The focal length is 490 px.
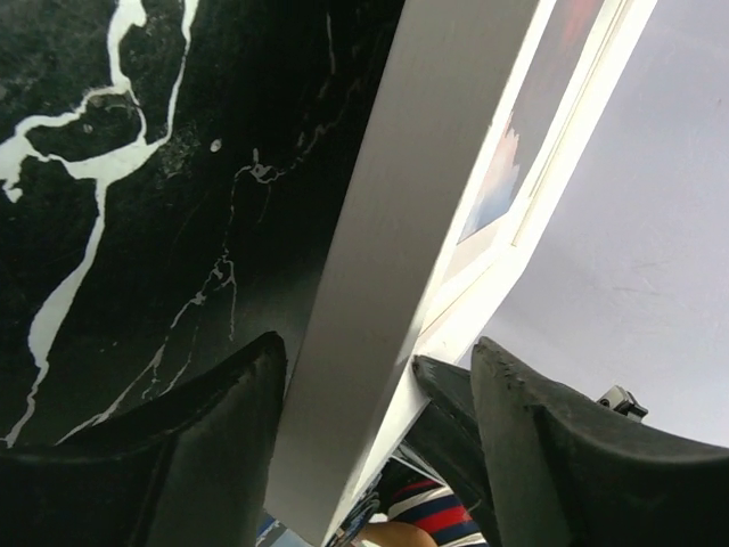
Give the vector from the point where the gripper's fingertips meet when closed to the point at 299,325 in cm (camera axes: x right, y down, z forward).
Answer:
(-3.1, 0.3, 5.9)

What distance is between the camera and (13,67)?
6.9 cm

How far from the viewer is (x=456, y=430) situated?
20.0 cm

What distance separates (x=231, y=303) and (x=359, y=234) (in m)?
0.053

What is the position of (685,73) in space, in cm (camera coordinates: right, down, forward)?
(46.4, -28.9, 68.8)

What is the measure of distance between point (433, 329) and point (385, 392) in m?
0.101

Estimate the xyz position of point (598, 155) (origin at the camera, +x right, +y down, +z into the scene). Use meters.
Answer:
(0.367, -0.184, 0.754)

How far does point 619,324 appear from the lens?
2.540 feet

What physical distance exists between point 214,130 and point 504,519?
0.337 ft

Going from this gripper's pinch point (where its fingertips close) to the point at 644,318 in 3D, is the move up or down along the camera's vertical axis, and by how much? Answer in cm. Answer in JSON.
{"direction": "down", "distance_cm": 5.2}

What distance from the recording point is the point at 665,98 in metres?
0.703

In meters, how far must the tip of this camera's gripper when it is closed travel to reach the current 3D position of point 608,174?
0.731

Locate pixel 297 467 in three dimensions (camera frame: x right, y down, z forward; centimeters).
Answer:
(-2.0, 5.8, 14.7)

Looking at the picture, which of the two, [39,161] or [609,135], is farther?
[609,135]

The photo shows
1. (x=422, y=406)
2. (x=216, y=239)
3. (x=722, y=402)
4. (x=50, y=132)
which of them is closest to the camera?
(x=50, y=132)

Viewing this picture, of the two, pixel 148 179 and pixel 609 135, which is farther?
pixel 609 135

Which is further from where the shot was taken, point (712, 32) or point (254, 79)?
point (712, 32)

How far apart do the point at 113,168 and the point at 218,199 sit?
0.102ft

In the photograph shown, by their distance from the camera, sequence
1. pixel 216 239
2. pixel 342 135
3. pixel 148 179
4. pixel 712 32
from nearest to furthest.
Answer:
pixel 148 179 → pixel 216 239 → pixel 342 135 → pixel 712 32

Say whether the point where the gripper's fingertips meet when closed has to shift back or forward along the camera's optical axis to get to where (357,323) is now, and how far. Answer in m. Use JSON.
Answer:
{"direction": "back", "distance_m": 0.020}

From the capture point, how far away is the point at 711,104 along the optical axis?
2.227ft

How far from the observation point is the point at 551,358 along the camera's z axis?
0.831 meters

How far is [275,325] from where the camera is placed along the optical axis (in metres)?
0.187

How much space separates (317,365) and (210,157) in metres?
0.061

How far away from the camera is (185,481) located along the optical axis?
0.236 ft

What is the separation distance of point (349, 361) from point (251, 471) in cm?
3.9

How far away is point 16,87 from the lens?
0.070 metres
